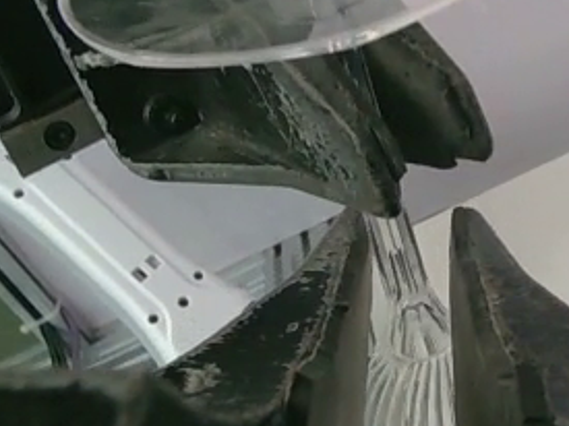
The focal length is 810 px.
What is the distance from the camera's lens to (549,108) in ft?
2.502

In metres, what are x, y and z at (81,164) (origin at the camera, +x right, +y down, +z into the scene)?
(-0.120, -0.030, 0.511)

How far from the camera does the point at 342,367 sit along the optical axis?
3.66 inches

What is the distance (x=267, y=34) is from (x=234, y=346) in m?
0.038

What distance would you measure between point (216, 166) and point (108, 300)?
0.367 meters

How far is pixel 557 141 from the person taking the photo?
78.2cm

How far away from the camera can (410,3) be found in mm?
96

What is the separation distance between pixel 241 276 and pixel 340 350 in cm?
73.3

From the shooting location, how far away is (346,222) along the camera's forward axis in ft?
0.436

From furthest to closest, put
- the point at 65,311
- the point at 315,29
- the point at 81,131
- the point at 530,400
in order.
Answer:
the point at 65,311
the point at 81,131
the point at 315,29
the point at 530,400

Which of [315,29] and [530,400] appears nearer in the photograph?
[530,400]

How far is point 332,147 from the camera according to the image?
10.4cm

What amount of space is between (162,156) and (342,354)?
0.247 feet

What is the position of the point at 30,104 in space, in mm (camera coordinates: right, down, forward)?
(-50, -22, 170)

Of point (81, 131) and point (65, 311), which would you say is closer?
point (81, 131)

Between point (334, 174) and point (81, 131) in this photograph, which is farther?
point (81, 131)

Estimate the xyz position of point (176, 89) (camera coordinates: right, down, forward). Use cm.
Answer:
(-2.0, -2.3, 15.5)

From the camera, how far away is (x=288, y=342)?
89mm

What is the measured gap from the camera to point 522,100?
2.484ft

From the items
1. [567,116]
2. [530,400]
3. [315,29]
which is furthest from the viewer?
[567,116]

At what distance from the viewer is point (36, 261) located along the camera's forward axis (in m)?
0.809
